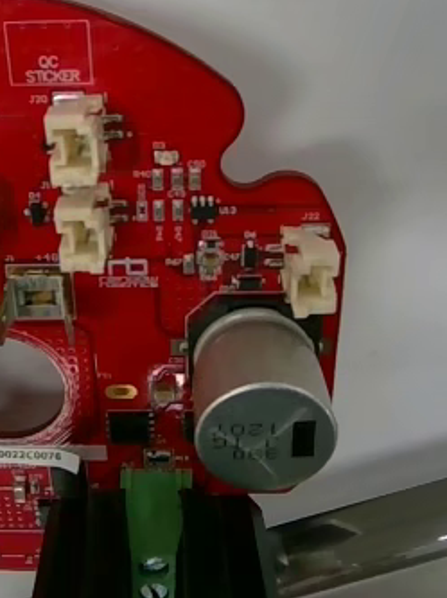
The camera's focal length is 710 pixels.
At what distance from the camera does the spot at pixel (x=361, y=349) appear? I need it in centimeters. I'd say 12 centimeters.
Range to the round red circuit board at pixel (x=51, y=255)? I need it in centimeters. Depth: 9 centimeters.
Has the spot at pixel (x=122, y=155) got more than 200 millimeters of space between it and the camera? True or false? False.
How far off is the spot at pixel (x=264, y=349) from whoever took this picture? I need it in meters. Approximately 0.09 meters.
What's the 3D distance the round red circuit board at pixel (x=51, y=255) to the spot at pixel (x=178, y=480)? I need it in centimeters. I'd say 4 centimeters.
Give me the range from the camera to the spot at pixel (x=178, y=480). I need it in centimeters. The depth is 10 centimeters.
